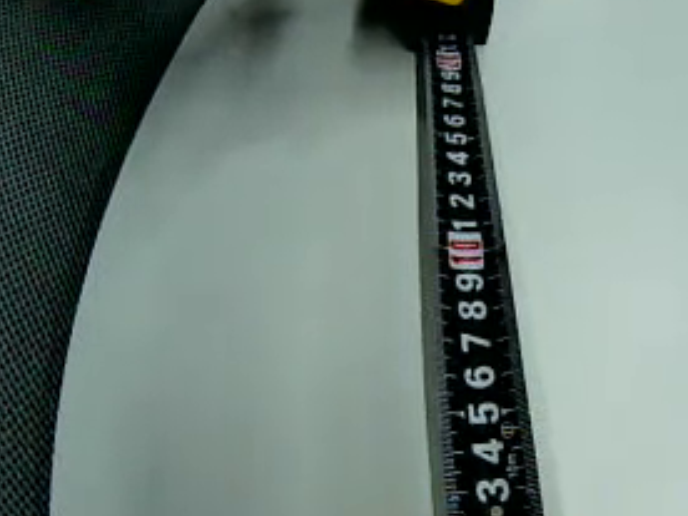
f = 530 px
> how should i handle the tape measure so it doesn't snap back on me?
hold the case steady and guide the strip back in slowly, keeping your fingers away from its edges.
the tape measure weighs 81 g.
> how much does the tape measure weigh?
it weighs 81 g.
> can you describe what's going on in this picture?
a black tape measure with white numbers is pulled out across a smooth, pale surface, with its dark case partly cut off at the top. a couple of the numbers are marked in red and white. there's a dark, mesh-like textured area along the left side.
> Next, the distance between the blade at (462, 310) and the spot at pixel (611, 397). Answer in millimeters.
Close to 49 millimeters.
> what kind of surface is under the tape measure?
a smooth, pale surface
> Which is more close to camera, the spot at pixel (170, 253) or the blade at (462, 310)?
That's the blade at (462, 310).
> Give me the range from the camera to the spot at pixel (547, 320). Answer in millimeters.
Roughly 143 millimeters.
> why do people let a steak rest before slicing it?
resting helps the meat hold on to its juices so less runs out when you cut it.
